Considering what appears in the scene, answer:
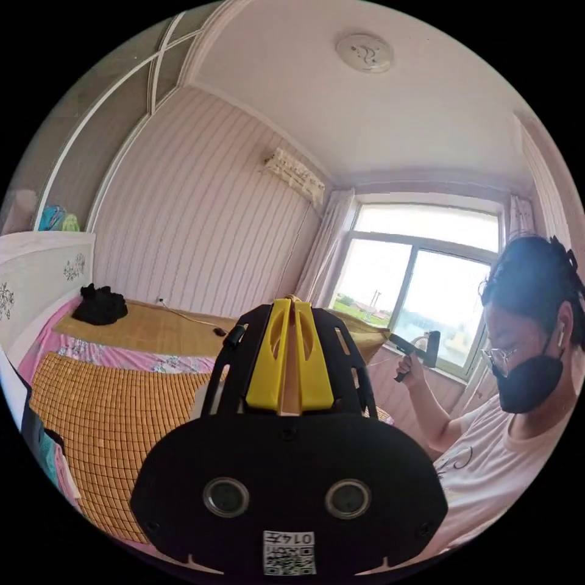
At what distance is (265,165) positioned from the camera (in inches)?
63.80

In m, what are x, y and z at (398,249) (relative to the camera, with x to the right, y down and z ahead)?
(1.469, -0.700, 2.122)

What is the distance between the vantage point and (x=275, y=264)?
7.355 feet

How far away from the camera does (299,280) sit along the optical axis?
2.581m

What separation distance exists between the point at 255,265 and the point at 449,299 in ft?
7.890

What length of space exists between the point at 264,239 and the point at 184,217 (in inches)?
38.07

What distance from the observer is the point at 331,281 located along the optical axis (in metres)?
2.665

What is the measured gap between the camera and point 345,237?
8.528 feet

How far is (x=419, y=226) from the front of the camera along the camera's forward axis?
74.61 inches

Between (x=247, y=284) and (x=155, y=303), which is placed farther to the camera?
(x=247, y=284)

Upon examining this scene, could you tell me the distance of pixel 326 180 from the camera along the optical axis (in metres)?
2.271

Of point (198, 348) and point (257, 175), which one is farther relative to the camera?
point (257, 175)

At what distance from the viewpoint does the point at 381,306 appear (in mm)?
2180

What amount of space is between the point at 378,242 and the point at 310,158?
160.3 centimetres

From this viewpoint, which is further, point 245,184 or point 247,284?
point 247,284

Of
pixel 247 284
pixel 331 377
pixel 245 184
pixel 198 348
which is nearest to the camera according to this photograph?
pixel 331 377

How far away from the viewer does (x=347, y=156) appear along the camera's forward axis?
1777mm

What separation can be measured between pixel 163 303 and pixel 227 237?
99.2 centimetres

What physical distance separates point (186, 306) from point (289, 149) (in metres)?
2.315

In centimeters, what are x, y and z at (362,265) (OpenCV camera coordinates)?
(103.7, -51.4, 248.8)

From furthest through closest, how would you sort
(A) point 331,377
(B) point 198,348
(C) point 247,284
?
1. (C) point 247,284
2. (B) point 198,348
3. (A) point 331,377

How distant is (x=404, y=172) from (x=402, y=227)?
0.809 metres

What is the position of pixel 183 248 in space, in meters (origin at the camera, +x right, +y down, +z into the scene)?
(-1.132, -0.507, 1.485)
